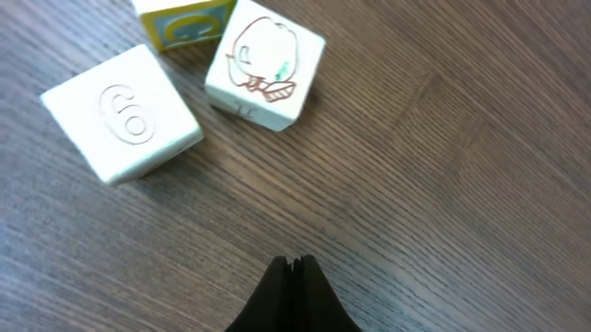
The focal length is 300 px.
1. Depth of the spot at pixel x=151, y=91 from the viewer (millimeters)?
83 mm
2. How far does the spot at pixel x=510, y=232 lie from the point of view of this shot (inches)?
6.1 in
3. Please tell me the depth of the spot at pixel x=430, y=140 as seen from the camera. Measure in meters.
0.141 m
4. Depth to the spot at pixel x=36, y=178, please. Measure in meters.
0.102 m
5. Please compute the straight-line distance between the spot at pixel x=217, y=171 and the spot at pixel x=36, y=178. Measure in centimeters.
6.0 cm
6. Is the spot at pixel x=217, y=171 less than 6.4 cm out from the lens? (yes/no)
no
